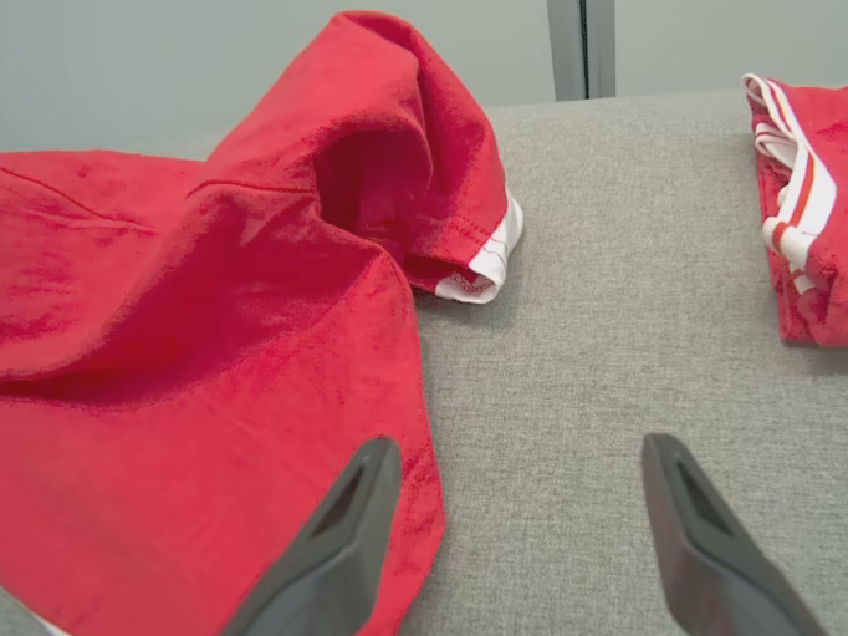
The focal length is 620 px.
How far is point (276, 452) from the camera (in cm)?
20.3
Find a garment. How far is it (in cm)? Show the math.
Location: (108, 374)
Edge pixels: (27, 605), (472, 100)
Span in pixels = √((472 - 27)² + (605 - 100)²) = 673 px
Physical span ≈ 23.1 cm
Depth = focal length × physical span / span in pixels = 620 × 23.1 / 673 = 21.3 cm
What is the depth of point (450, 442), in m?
0.210
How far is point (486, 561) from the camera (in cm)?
18.2
